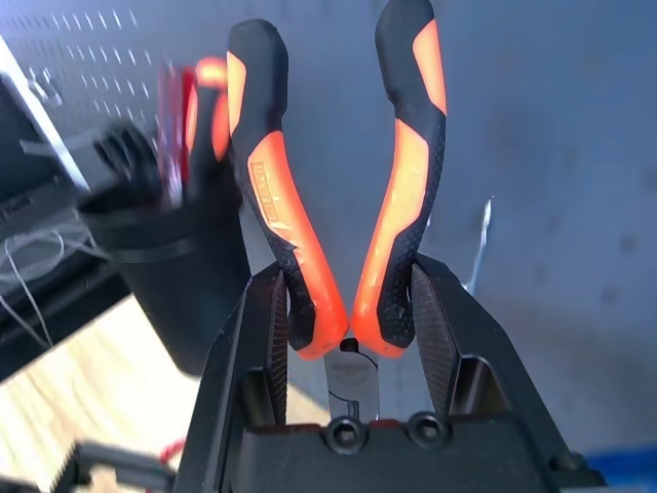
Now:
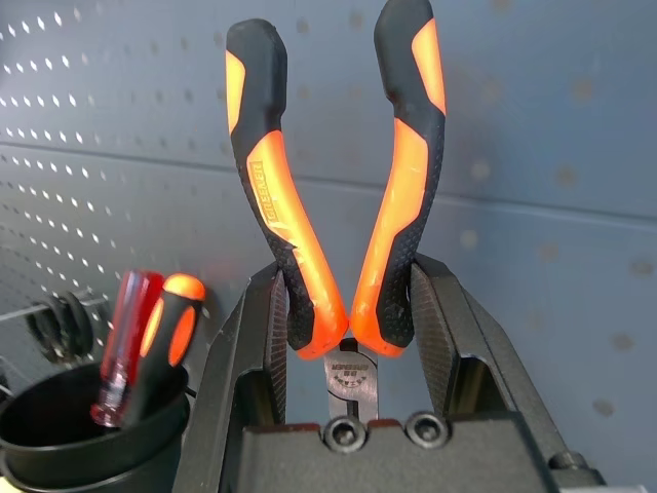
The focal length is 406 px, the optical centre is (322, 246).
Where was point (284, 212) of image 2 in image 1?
moved
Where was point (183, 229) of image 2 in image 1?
[223, 31]
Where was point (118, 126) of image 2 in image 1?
out of view
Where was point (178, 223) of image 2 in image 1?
[217, 25]
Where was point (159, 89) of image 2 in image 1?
out of view
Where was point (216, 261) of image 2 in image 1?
hidden
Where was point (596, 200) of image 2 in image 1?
out of view
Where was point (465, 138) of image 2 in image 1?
out of view
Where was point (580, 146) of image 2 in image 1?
out of view
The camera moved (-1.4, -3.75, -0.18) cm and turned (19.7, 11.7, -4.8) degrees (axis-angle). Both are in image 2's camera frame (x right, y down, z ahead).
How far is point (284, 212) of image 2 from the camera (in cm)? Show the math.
In image 1: it moved, so can't triangulate
Depth: about 10.5 cm
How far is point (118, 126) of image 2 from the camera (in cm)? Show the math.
In image 1: out of view, so can't triangulate
Depth: about 25.7 cm
